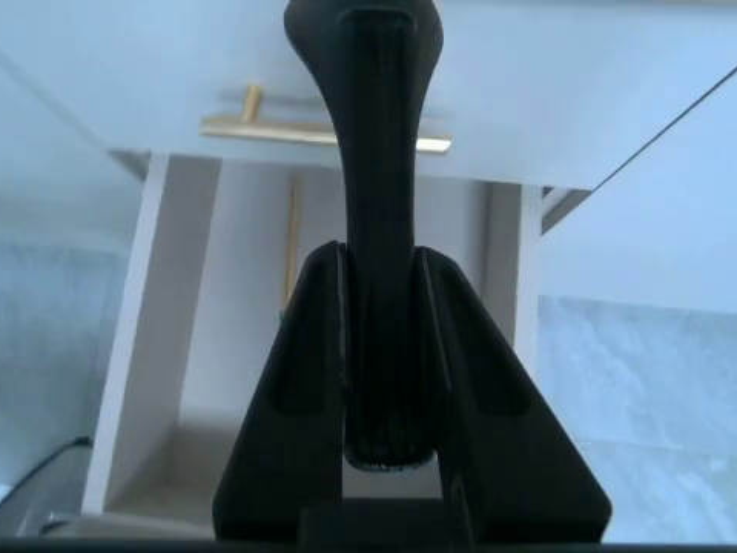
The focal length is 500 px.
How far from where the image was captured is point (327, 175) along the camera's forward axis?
0.536m

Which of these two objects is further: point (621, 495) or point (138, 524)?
point (621, 495)

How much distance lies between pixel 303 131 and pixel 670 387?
0.791 meters

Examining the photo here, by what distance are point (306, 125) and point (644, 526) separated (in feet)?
2.915

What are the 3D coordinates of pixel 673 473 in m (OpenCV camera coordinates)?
(0.494, 0.321, 0.837)

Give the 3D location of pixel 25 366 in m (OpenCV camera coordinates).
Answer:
(-0.608, 0.159, 0.854)

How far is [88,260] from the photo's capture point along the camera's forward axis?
0.859 meters

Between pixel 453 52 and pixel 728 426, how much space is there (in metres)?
0.880

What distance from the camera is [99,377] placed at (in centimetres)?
85.0

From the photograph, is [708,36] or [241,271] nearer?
[708,36]

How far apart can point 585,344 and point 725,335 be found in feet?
0.722

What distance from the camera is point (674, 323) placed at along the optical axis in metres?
0.834

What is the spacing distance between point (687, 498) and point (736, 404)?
17.1 centimetres

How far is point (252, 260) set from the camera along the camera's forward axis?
20.43 inches

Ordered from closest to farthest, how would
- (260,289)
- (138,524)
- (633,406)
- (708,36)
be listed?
(708,36)
(138,524)
(260,289)
(633,406)

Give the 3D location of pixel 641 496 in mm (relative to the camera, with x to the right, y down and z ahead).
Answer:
(443, 360, 838)

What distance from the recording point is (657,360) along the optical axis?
0.826 meters

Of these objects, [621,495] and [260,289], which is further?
[621,495]

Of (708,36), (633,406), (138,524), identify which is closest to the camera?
(708,36)

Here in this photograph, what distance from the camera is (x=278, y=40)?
8.90 inches

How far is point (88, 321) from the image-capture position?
2.796ft

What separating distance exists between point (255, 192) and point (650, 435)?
73.5 centimetres

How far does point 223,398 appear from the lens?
50.9 cm
